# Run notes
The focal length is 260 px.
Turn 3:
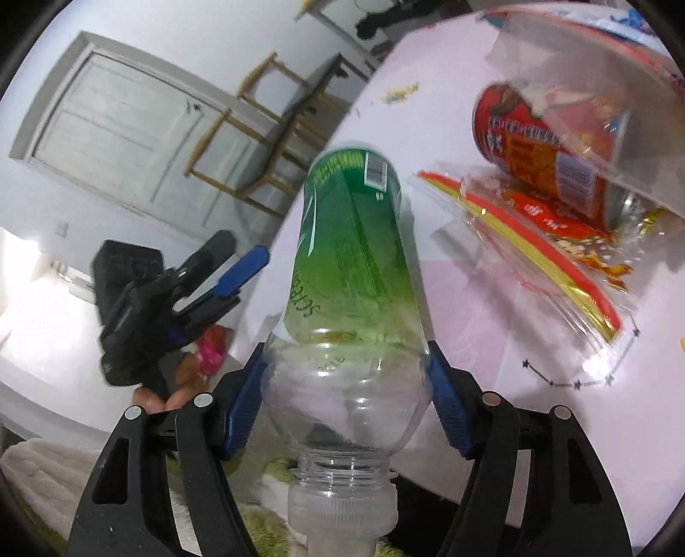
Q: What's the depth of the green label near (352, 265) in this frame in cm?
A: 11.3
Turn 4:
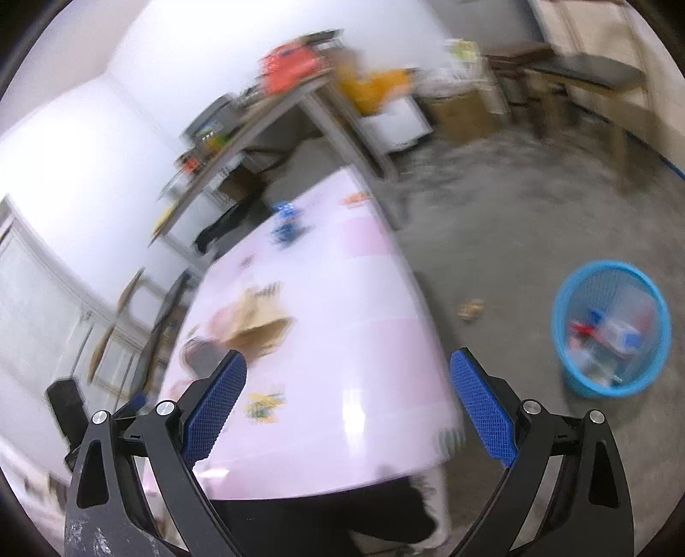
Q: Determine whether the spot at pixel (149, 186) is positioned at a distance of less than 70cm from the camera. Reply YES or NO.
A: NO
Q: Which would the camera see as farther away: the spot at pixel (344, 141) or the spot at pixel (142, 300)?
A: spot at pixel (142, 300)
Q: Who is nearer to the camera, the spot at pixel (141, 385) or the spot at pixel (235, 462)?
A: spot at pixel (235, 462)
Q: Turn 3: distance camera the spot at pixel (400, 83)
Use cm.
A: 29.8
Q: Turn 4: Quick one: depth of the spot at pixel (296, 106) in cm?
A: 147.0
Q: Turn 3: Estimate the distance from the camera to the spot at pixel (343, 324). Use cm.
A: 9.5
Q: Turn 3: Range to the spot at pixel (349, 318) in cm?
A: 9.6
